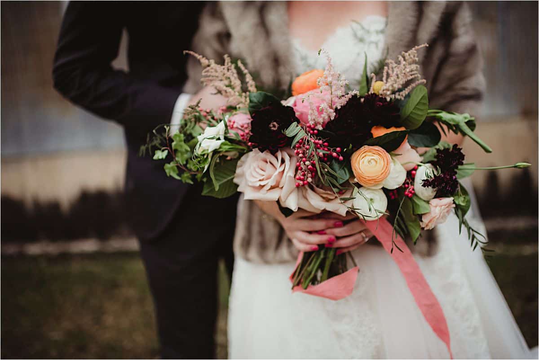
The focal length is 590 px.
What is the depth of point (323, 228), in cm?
87.9
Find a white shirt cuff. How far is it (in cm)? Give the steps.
Pixel: (178, 111)
Endpoints: (170, 134), (185, 92)
Apparent size = sqrt((185 - 170)^2 + (134 - 92)^2) = 45 px
Real size: about 7.3 cm
Depth = focal length * real size / apparent size = 590 * 7.3 / 45 = 95.7 cm
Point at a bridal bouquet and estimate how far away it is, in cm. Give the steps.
Pixel: (331, 160)
Endpoints: (156, 131), (525, 166)
Apparent size = sqrt((525 - 156)^2 + (166 - 131)^2) = 371 px
Real size: about 51.2 cm
Depth = focal length * real size / apparent size = 590 * 51.2 / 371 = 81.4 cm
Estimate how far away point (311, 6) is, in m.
0.968
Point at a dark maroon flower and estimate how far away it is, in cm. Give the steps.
Pixel: (361, 120)
Endpoints: (328, 138), (394, 104)
Apparent size = sqrt((394 - 328)^2 + (138 - 104)^2) = 74 px
Real size: about 9.9 cm
Depth = focal length * real size / apparent size = 590 * 9.9 / 74 = 78.9 cm
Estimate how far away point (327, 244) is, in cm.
88.3
